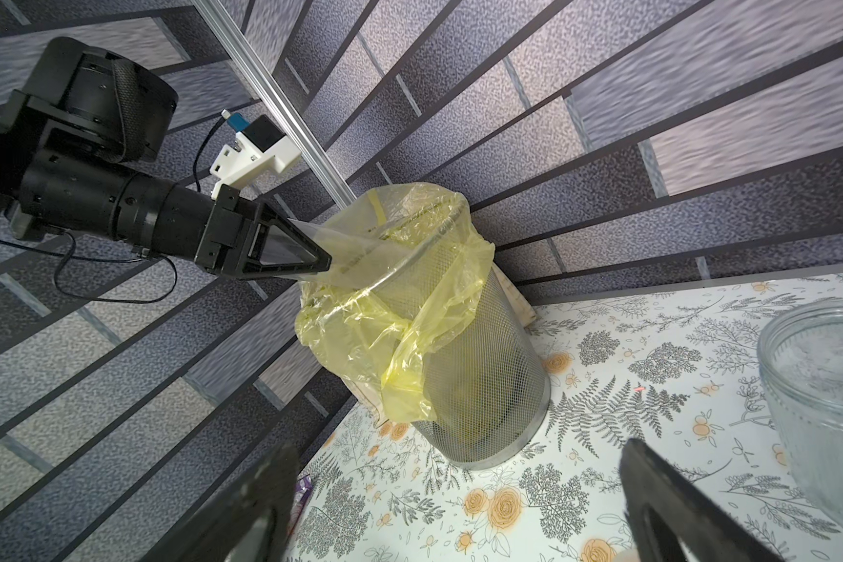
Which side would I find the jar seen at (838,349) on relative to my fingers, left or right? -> Right
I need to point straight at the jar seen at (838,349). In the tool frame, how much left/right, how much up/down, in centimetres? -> 22.3 centimetres right, 3.5 centimetres down
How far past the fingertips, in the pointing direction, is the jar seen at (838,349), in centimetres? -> 9.1 centimetres
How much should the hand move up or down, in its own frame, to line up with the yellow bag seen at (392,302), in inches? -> 2.8 inches down
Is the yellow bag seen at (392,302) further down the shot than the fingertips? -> No
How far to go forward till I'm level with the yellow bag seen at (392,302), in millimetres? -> 196 millimetres
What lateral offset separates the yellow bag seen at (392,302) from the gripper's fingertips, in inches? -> 2.3 inches left
